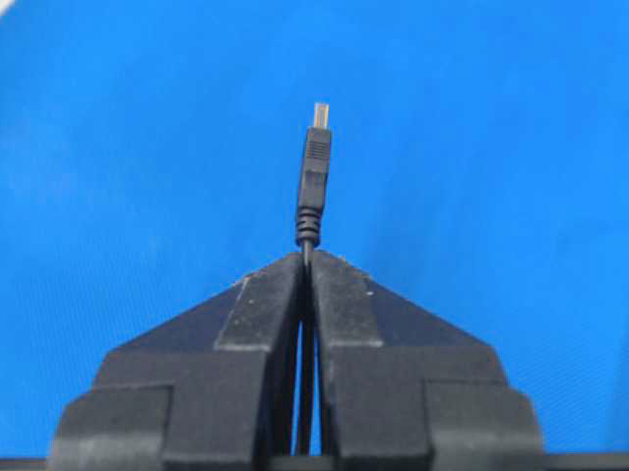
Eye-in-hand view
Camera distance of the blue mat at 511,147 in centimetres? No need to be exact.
26 cm
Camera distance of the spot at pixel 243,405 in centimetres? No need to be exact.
8 cm
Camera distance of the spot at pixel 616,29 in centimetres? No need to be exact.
30 cm
